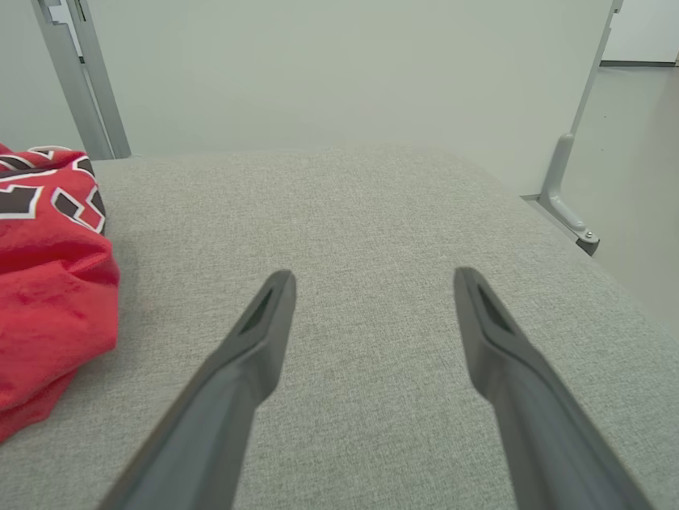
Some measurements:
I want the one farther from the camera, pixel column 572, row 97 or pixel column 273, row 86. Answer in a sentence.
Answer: The farther one is pixel column 572, row 97.
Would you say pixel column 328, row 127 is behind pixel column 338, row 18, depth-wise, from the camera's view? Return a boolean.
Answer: True
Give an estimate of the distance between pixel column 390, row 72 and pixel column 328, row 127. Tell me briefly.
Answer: Straight line: 161 millimetres.
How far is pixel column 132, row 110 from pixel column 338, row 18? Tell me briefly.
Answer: About 404 millimetres, straight-line.
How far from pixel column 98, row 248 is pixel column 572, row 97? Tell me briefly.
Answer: 990 millimetres or so.
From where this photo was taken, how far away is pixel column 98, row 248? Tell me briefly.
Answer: 208 millimetres from the camera.
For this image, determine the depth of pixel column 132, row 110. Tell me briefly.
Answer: Around 722 millimetres.
